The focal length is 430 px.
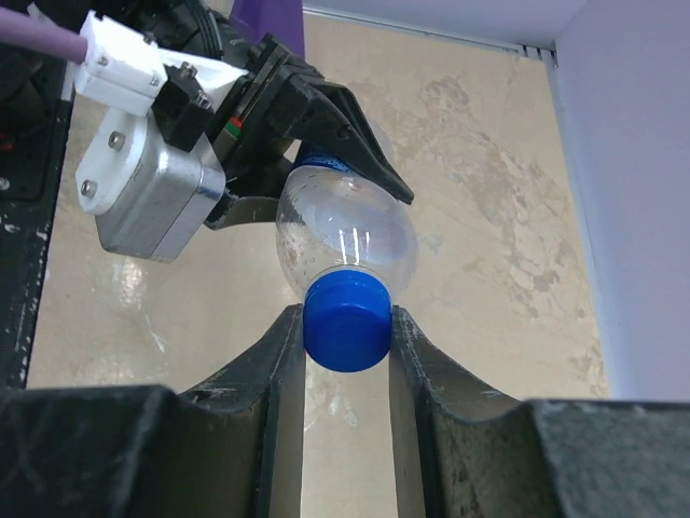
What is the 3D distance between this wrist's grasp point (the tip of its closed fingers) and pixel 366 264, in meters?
0.021

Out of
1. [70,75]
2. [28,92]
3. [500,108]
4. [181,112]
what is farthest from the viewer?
[500,108]

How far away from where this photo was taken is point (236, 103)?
175 mm

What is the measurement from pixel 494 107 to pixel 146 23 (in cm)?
60.1

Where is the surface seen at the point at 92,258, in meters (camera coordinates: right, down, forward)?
(-0.286, -0.008, 0.460)

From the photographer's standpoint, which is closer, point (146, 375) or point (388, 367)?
point (388, 367)

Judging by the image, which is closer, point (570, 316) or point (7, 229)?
point (7, 229)

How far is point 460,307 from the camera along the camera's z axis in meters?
0.560

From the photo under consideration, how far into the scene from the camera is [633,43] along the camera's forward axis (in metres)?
0.614

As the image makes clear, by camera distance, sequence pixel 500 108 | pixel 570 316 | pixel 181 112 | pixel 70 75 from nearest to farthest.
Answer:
1. pixel 181 112
2. pixel 70 75
3. pixel 570 316
4. pixel 500 108

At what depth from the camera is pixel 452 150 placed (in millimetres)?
630

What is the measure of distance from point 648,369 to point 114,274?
0.683 metres

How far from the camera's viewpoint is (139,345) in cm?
44.8

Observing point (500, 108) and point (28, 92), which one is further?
point (500, 108)

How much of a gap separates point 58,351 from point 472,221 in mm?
524

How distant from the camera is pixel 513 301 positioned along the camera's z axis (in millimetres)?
584

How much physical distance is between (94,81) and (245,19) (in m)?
0.383

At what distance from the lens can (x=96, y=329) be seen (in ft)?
1.450

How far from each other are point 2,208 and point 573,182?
2.513 ft

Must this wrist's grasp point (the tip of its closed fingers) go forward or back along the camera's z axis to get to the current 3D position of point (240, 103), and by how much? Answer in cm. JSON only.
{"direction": "forward", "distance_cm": 2.6}

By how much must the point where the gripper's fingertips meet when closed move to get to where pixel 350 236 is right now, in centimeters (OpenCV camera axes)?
(0.0, -2.9, 1.6)

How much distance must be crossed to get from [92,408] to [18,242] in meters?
0.529

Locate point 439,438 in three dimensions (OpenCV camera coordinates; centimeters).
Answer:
(0.7, 1.3, 3.2)

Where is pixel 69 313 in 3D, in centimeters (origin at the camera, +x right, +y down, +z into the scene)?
(-29.8, 5.0, 44.0)

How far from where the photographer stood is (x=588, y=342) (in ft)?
1.964

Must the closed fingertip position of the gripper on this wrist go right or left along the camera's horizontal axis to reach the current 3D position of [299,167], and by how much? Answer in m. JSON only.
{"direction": "left", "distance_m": 0.025}

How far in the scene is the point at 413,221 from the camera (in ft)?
1.895
